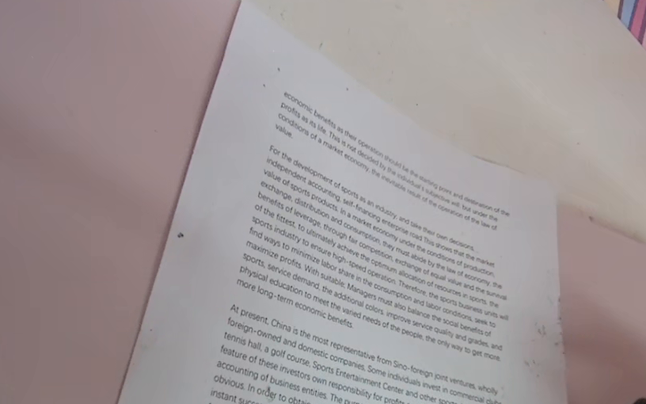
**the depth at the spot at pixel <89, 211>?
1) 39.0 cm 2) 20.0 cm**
2) 20.0 cm

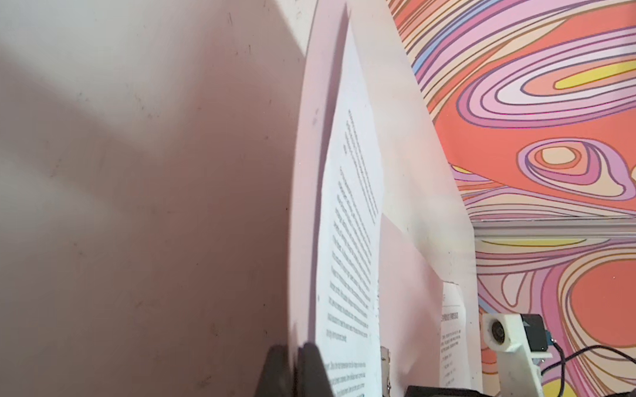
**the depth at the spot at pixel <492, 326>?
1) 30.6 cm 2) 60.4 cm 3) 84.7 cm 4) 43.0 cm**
4) 43.0 cm

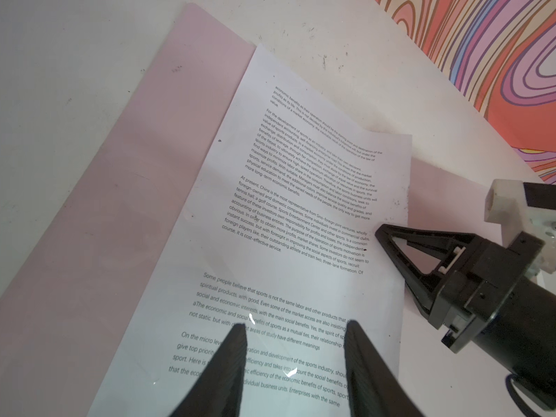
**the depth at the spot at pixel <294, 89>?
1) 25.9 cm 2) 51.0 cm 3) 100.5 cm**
1) 25.9 cm

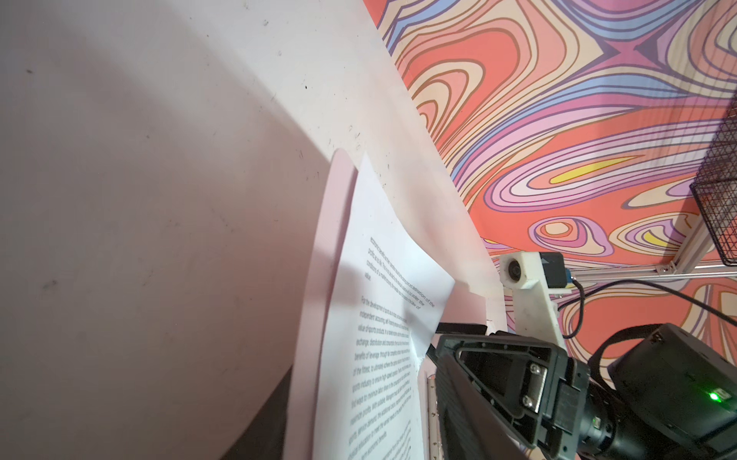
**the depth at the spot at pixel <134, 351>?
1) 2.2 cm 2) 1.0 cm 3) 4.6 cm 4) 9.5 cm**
4) 9.5 cm

